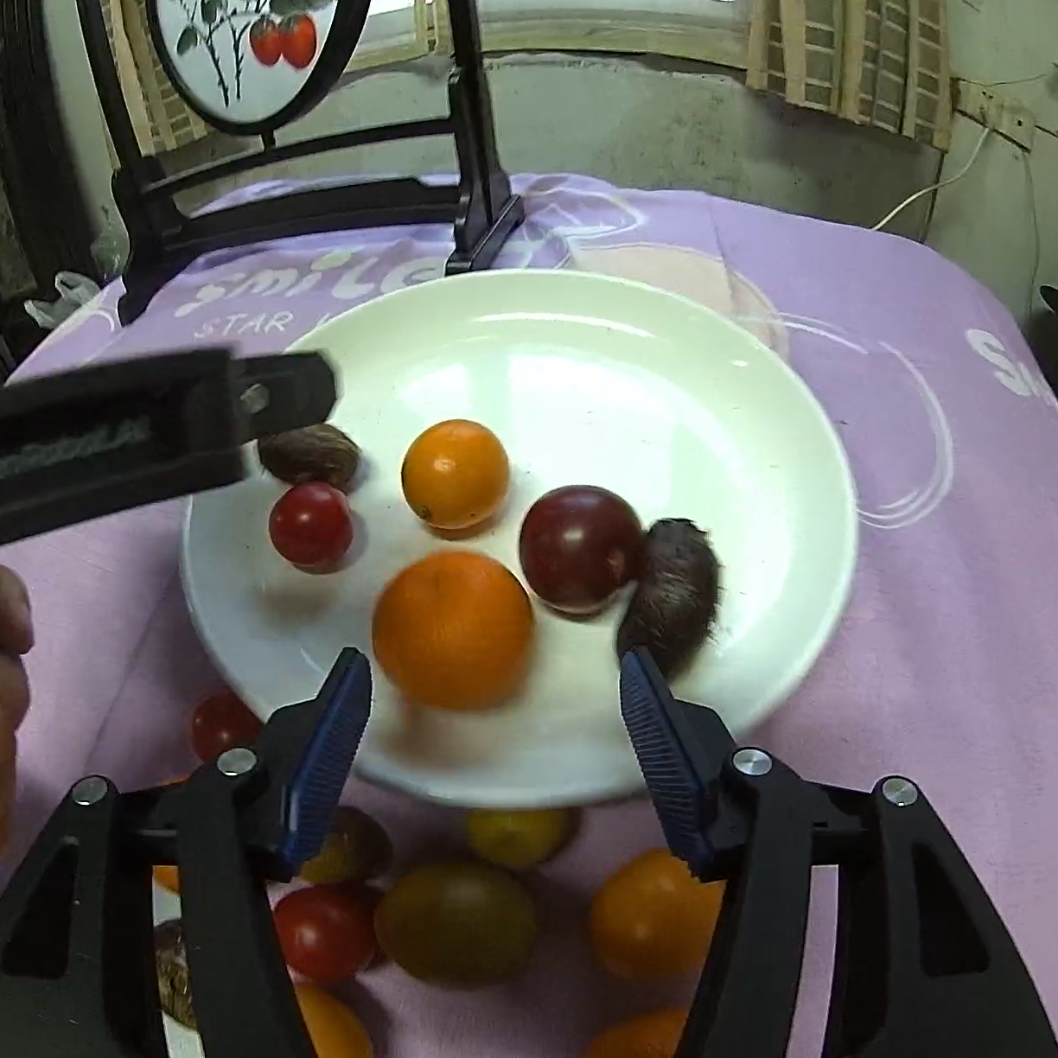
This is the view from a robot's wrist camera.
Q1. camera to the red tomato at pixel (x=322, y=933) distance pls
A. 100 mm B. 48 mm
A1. A. 100 mm

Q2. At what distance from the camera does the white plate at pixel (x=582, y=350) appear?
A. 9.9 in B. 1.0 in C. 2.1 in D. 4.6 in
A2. A. 9.9 in

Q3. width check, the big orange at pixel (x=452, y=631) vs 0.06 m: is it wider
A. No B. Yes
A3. A. No

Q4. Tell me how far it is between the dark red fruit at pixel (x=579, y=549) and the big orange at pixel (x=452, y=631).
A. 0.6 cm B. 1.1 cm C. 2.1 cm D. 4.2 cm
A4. D. 4.2 cm

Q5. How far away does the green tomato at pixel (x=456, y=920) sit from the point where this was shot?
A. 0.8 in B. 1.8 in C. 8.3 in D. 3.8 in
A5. D. 3.8 in

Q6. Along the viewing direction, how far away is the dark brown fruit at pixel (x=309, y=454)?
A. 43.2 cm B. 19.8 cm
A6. B. 19.8 cm

